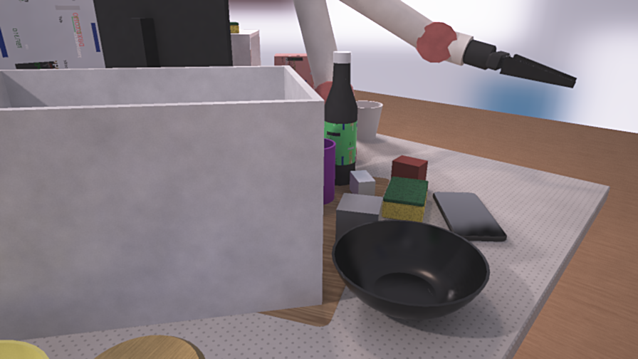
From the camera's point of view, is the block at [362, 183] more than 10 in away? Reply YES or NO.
YES
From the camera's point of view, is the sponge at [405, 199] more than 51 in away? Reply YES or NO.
NO
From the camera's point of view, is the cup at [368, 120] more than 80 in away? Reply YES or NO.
NO
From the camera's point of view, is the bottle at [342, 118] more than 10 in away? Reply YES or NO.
YES
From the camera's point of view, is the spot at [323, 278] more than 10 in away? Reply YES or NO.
YES
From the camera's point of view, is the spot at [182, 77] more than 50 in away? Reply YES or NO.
NO
